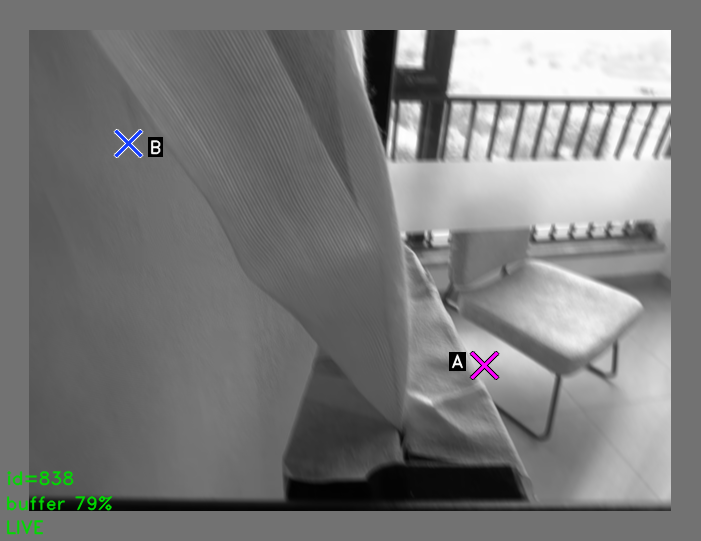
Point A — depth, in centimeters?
192.2 centimetres
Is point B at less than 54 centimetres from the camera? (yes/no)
yes
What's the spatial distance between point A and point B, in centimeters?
187.8 centimetres
